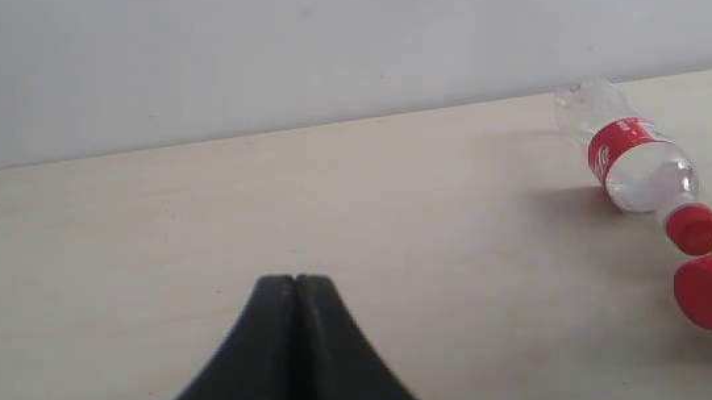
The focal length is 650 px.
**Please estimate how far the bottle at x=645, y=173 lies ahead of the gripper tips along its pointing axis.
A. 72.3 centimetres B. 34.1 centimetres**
B.

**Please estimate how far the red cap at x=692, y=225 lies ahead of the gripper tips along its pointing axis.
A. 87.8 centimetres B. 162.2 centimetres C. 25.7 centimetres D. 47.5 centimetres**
C.

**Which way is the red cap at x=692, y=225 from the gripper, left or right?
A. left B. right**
B.

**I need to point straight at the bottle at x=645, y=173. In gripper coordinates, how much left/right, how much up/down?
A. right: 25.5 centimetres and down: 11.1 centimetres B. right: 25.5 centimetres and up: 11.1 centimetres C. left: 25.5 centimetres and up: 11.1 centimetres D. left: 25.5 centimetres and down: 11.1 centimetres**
A.

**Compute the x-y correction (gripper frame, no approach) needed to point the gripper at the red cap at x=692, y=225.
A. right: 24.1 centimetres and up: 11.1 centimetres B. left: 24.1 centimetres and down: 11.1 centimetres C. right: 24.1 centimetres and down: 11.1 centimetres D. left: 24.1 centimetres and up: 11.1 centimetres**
C.

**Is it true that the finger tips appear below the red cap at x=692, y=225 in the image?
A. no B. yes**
B.

